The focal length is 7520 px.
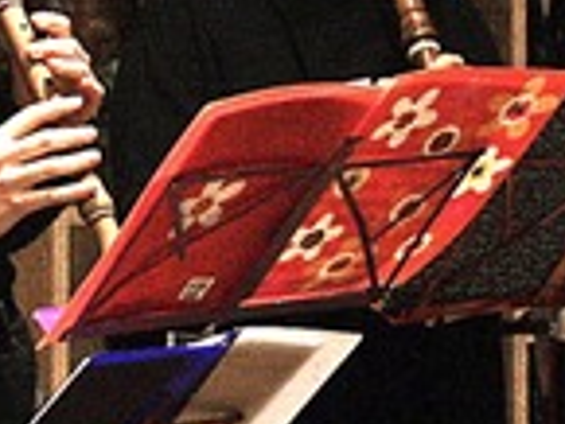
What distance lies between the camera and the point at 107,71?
30.4ft

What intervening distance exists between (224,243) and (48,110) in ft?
2.38

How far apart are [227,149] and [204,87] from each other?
69.5 inches

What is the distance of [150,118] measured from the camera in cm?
747

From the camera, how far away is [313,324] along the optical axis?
7.50 metres

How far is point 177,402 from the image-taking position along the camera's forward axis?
5.54 metres

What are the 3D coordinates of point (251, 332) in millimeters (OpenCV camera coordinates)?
(-23, 90, 5630)

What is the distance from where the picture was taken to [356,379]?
734 centimetres

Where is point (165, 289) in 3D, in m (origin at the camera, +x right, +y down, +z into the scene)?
(-0.09, 0.06, 5.80)

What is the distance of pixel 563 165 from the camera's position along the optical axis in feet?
19.8

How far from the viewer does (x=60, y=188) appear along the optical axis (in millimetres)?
6543

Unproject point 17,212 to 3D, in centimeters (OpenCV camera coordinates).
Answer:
(-23, 0, 646)

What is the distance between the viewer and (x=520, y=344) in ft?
31.1

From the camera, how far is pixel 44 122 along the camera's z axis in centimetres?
655

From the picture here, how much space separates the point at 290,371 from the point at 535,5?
4.56 metres

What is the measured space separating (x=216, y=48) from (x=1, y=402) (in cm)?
77
